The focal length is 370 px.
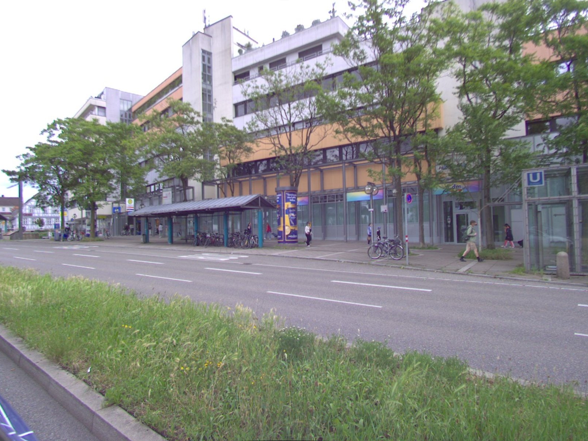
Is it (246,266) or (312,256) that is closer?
(246,266)

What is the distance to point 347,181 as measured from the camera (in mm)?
32394

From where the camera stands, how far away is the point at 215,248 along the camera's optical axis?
27.2 metres

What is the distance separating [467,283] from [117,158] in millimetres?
42542

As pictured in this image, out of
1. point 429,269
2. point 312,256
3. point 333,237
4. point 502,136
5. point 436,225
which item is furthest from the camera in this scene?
point 333,237

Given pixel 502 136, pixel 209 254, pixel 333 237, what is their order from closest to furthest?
pixel 502 136 < pixel 209 254 < pixel 333 237

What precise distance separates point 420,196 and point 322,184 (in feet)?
31.5

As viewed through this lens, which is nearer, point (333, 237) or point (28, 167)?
point (333, 237)

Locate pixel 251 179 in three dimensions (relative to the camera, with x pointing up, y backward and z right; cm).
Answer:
(417, -3837, -445)

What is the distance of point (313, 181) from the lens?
3431 centimetres

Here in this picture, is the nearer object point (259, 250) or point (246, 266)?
point (246, 266)

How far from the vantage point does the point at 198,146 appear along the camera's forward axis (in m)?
34.4

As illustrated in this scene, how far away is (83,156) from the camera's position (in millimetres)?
37641

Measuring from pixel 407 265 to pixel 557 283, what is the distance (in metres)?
5.28

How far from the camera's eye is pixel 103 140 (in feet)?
131

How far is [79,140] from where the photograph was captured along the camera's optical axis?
35.3 m

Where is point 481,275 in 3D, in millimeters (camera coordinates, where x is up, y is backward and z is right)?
(-1812, -12660, 6415)

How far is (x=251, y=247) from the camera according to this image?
25.7 metres

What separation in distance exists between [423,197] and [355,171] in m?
8.85

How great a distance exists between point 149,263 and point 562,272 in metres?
16.3

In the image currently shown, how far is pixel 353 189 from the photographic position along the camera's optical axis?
102 feet

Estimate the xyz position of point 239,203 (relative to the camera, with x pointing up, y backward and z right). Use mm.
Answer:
(1138, -25124, -3763)

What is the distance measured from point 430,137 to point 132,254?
64.8ft
